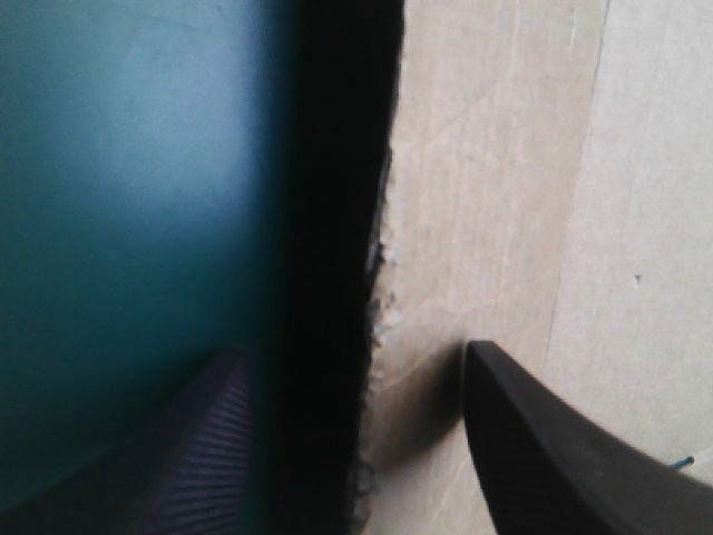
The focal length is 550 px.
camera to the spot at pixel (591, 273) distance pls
about 189 millimetres
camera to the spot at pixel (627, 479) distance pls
about 67 millimetres
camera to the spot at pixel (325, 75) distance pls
about 118 millimetres
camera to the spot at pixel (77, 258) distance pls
about 107 millimetres
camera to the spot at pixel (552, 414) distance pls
about 85 millimetres
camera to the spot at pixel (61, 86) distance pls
about 99 millimetres
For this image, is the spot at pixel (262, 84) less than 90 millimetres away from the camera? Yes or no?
no
